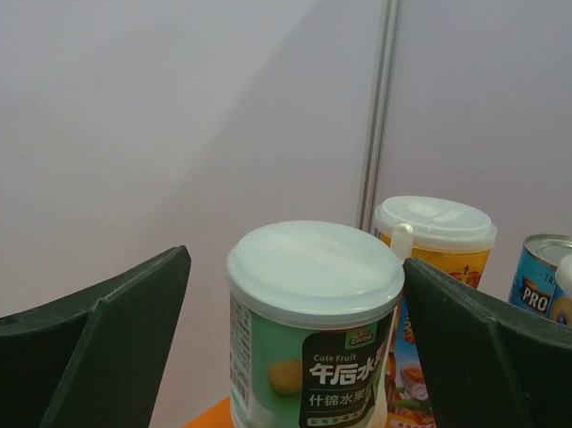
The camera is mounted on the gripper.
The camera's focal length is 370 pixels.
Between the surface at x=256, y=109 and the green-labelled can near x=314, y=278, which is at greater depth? surface at x=256, y=109
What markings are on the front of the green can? Chinese characters and the words "Cute Fruit"
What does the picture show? Black gripper fingers are on either side of a green can with a white lid, with more colourful cans behind it to the right and a plain pale wall in the background.
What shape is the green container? It is a cylinder.
